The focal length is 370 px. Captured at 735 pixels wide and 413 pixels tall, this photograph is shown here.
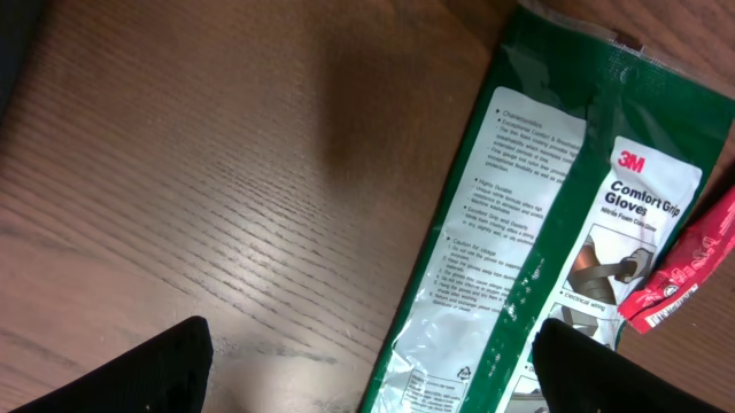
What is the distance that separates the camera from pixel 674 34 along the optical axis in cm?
19.0

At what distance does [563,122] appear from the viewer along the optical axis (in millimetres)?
186

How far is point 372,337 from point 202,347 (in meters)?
0.14

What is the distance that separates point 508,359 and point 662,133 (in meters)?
0.15

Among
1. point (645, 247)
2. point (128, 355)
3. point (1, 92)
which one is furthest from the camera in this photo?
point (645, 247)

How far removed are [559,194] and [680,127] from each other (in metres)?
0.08

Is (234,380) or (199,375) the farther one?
(234,380)

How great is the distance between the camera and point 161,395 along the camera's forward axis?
0.08 meters

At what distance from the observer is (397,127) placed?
0.19m

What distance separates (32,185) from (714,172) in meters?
0.36

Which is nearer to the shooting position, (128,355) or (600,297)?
(128,355)

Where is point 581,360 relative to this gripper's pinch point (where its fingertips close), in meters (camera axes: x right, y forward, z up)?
(0.043, -0.022, 0.003)

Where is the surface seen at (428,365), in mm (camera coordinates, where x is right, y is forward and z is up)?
(33, 209, -89)

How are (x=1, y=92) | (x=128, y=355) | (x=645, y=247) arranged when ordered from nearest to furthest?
(x=128, y=355)
(x=1, y=92)
(x=645, y=247)

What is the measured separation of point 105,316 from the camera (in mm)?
205

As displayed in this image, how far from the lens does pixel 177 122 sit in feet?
0.61

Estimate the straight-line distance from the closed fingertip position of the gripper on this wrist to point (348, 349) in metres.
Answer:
0.13

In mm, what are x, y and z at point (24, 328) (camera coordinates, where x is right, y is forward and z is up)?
(-191, 204, -67)

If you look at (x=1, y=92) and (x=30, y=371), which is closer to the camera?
(x=1, y=92)

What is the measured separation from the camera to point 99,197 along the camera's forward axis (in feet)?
0.63

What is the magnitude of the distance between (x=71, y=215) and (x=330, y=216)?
0.13 meters

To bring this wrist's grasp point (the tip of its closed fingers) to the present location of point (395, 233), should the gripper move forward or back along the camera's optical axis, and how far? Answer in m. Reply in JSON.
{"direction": "forward", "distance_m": 0.108}

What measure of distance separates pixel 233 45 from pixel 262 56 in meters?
0.01

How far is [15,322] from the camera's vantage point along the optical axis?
0.664 feet

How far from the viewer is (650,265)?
8.04 inches

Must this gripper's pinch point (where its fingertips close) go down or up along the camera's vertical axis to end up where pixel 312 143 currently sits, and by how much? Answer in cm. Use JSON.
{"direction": "up", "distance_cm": 6.6}

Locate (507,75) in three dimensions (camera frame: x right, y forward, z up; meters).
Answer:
(0.067, 0.183, 0.065)
